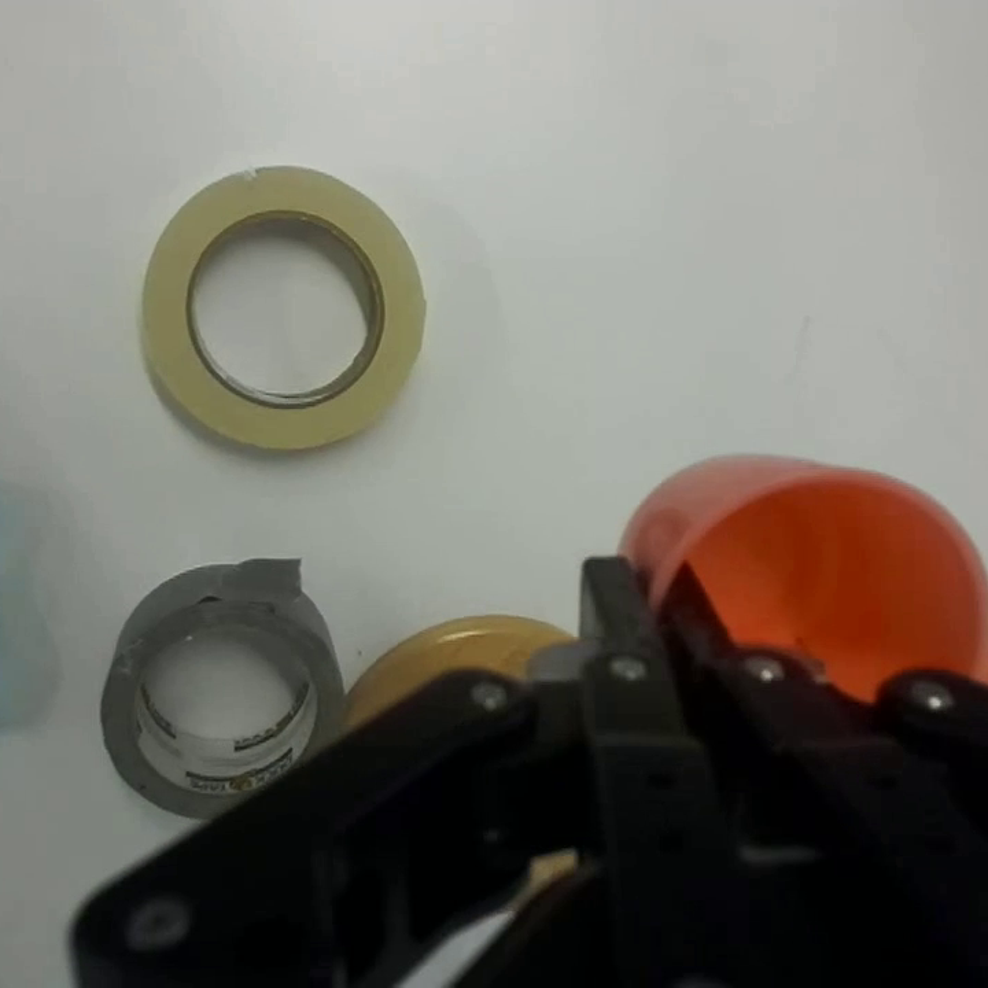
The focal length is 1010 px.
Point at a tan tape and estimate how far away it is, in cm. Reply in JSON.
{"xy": [310, 420], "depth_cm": 43.6}
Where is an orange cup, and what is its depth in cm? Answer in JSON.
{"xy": [834, 564], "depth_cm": 18.7}
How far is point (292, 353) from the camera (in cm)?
45.0
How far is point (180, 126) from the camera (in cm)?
41.6
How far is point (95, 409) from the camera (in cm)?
43.7
